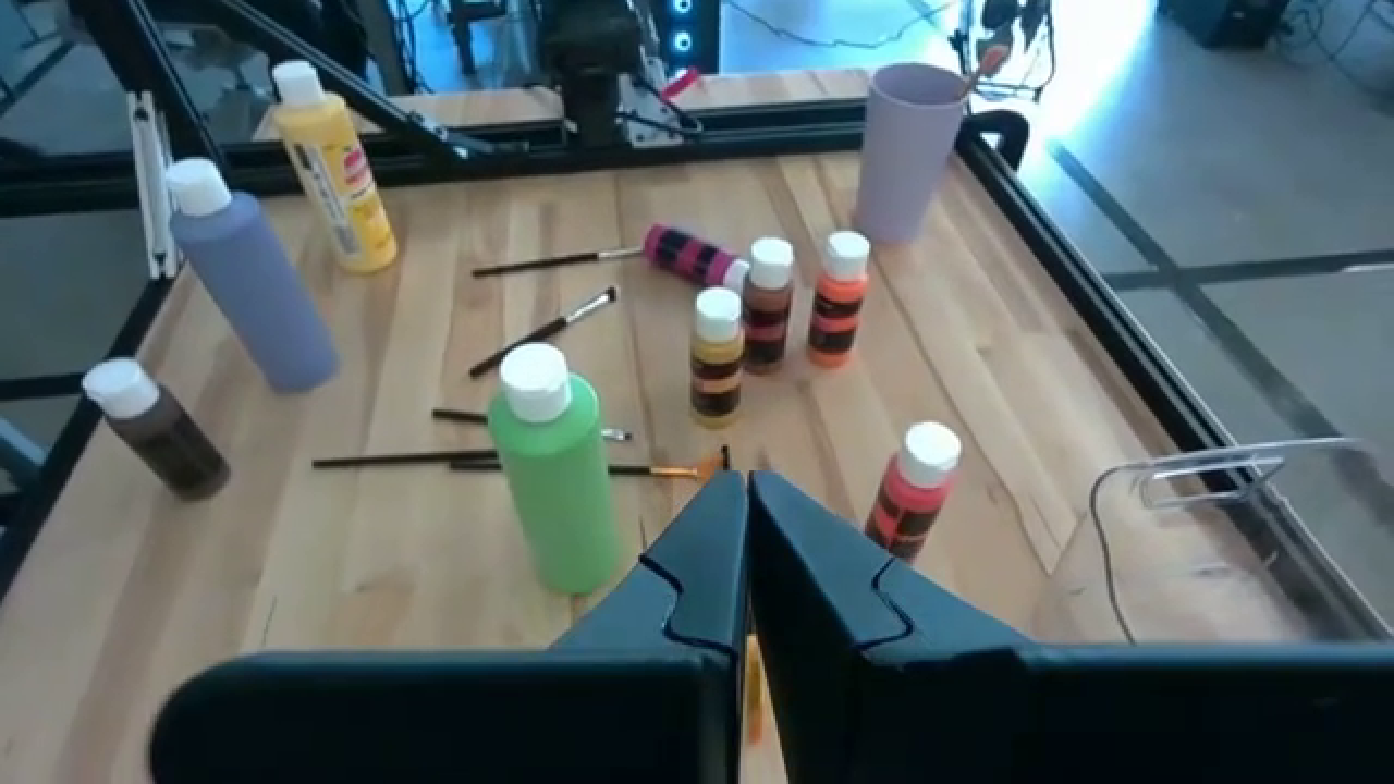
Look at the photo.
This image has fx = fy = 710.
A grasp on the green bottle seen at x=554, y=480 requires a jaw opening of about 1.8 in.
